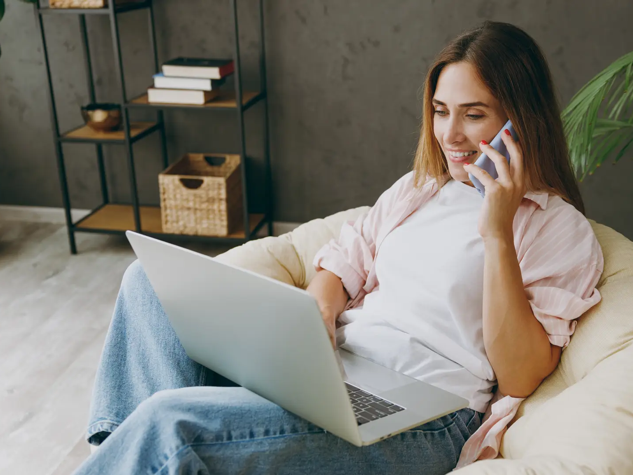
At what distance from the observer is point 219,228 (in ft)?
9.62

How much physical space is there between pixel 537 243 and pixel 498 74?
30cm

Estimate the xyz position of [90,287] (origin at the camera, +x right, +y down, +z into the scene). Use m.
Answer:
(-0.84, 0.19, 2.81)

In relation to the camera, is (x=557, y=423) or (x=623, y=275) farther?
(x=623, y=275)

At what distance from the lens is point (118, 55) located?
2.78m

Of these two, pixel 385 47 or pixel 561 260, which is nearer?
pixel 561 260

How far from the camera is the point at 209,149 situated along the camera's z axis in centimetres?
317

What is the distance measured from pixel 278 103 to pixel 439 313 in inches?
73.6

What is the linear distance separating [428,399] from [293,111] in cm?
203

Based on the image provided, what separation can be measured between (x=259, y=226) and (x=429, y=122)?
1.66 metres

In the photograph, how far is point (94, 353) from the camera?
7.66 feet

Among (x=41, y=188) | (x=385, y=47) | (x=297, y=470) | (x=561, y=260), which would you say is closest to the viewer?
(x=297, y=470)

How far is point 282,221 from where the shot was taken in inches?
127

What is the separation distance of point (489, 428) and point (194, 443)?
1.70ft

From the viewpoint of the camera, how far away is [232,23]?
9.43 feet

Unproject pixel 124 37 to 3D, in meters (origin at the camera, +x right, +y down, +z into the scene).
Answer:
(-0.78, -0.81, 3.06)

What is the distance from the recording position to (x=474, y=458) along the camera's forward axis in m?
1.22

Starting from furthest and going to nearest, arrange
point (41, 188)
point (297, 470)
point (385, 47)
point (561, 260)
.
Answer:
point (41, 188) → point (385, 47) → point (561, 260) → point (297, 470)

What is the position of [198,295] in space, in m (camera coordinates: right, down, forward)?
(-0.17, 0.08, 1.10)

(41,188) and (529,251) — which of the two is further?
(41,188)

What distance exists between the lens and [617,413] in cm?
106

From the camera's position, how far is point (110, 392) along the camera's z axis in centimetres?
132

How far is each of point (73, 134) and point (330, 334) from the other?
2.00 meters
